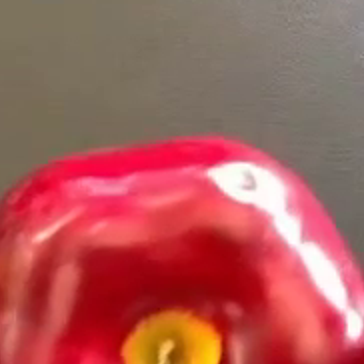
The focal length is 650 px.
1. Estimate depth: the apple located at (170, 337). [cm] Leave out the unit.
8.9
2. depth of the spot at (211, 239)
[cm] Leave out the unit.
8.9
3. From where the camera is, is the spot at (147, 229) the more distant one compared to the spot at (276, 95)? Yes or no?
no
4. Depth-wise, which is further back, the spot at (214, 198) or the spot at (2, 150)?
spot at (2, 150)
